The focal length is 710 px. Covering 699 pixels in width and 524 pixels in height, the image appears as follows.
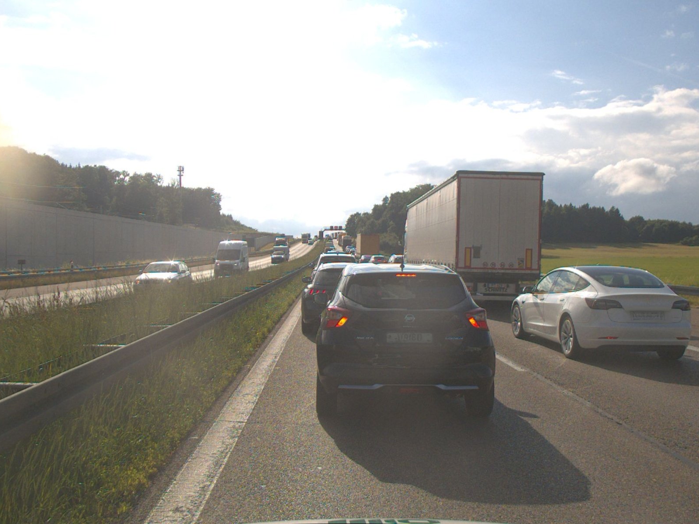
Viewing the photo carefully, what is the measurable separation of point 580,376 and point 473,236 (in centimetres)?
1183

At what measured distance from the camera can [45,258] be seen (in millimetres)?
61208

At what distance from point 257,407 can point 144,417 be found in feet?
6.20

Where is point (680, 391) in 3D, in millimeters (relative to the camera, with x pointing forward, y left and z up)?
(8512, -3987, -1479)

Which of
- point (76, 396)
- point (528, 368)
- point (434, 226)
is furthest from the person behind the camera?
point (434, 226)

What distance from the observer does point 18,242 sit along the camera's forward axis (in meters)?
55.7

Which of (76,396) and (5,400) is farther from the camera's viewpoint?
(76,396)

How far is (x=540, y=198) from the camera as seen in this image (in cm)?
2106

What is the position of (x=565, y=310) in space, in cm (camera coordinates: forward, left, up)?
(1161, -355, -76)

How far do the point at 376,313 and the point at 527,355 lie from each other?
5.51 metres

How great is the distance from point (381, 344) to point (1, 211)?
5368cm

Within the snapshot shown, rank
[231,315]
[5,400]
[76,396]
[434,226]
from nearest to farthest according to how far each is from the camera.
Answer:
[5,400] → [76,396] → [231,315] → [434,226]

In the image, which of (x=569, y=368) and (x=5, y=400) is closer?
(x=5, y=400)

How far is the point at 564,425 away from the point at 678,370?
4234mm

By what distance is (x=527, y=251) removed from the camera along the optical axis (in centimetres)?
2097

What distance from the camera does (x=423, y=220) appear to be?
94.9ft

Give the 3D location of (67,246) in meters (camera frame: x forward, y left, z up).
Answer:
(66.18, 26.48, 1.37)

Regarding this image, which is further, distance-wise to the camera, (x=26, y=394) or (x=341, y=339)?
(x=341, y=339)

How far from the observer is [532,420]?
6.73 m

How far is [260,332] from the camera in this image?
13.4 meters

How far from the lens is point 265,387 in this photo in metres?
8.40

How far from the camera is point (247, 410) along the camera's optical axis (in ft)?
23.4

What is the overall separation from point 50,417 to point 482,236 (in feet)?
57.6
